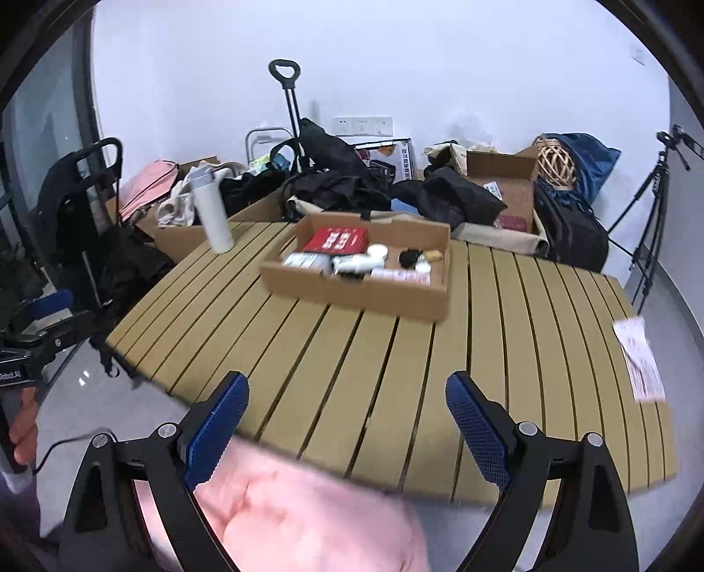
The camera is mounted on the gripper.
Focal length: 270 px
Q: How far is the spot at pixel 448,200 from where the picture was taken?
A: From the viewpoint of this photo, the spot at pixel 448,200 is 593 mm away.
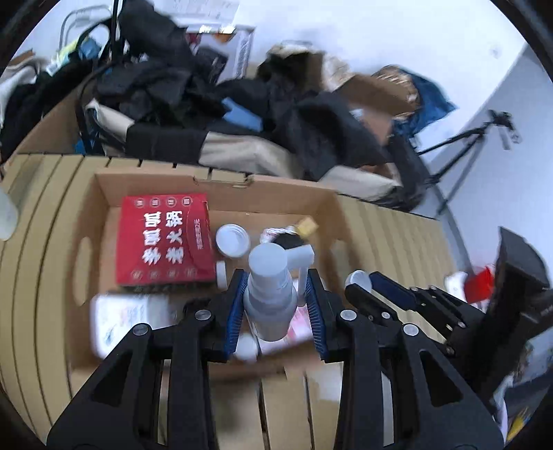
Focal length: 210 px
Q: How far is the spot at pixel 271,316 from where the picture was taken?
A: From the viewpoint of this photo, the spot at pixel 271,316 is 96 mm away.
